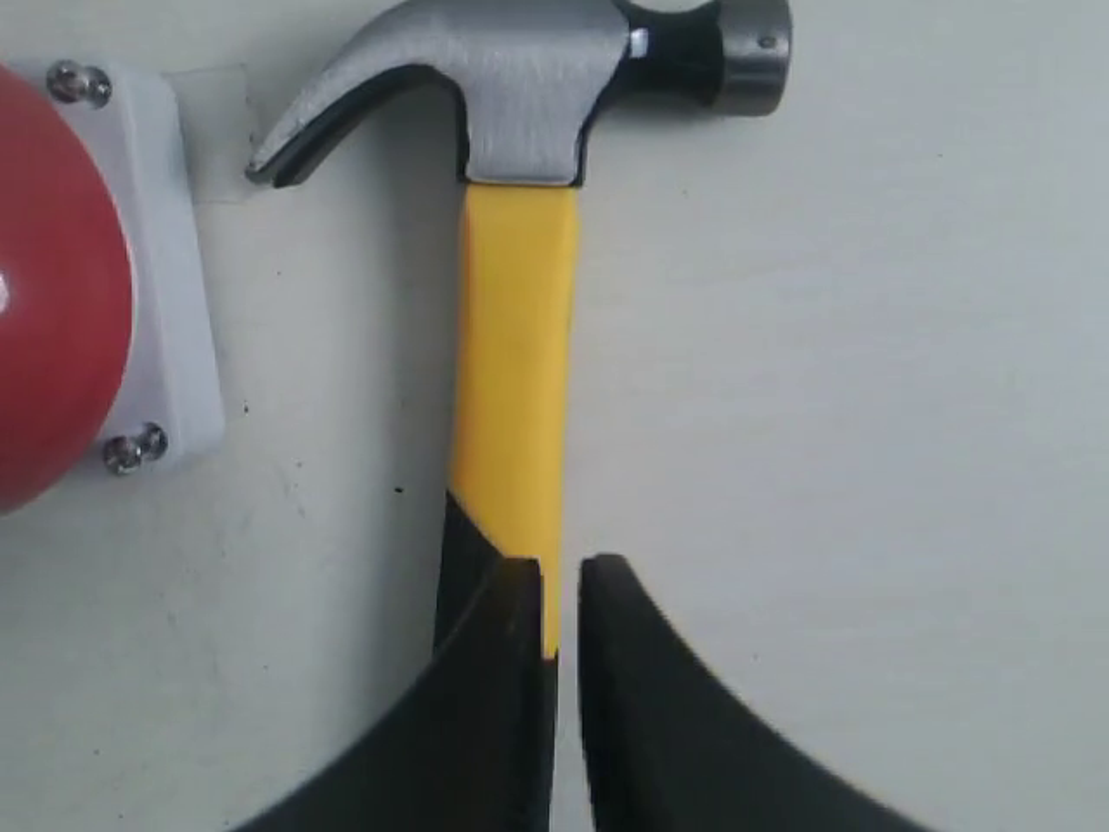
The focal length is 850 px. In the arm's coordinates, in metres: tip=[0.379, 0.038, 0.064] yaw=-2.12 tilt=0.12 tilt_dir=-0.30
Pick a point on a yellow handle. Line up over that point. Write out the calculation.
Yellow handle: pixel (515, 347)
Spot straight below the gripper: (564, 466)
Offset right in the picture ≈ -0.011 m
Offset up in the picture ≈ 0.025 m
Picture right, in the arm's axes = (cos(yaw), sin(yaw)) = (cos(-2.12), sin(-2.12)) = (-0.522, -0.853)
Picture up, in the arm's axes = (-sin(yaw), cos(yaw)) = (0.853, -0.522)
Move = offset right × picture right + offset up × picture up = -0.011 × (-0.522, -0.853) + 0.025 × (0.853, -0.522) = (0.027, -0.004) m
Target = tip + move = (0.379, 0.038) + (0.027, -0.004) = (0.406, 0.034) m
Length of the move = √(0.027² + (-0.004)²) = 0.027 m
Lined up already (within 0.02 m)? 0.027 ≥ 0.02, so no
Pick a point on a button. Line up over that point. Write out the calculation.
Button: pixel (52, 312)
Spot straight below the gripper: (564, 466)
Offset right in the picture ≈ -0.088 m
Offset up in the picture ≈ 0.035 m
Picture right, in the arm's axes = (cos(yaw), sin(yaw)) = (cos(-2.12), sin(-2.12)) = (-0.522, -0.853)
Picture up, in the arm's axes = (-sin(yaw), cos(yaw)) = (0.853, -0.522)
Move = offset right × picture right + offset up × picture up = -0.088 × (-0.522, -0.853) + 0.035 × (0.853, -0.522) = (0.076, 0.057) m
Target = tip + move = (0.379, 0.038) + (0.076, 0.057) = (0.455, 0.095) m
Length of the move = √(0.076² + 0.057²) = 0.095 m
Lined up already (within 0.02 m)? 0.095 ≥ 0.02, so no
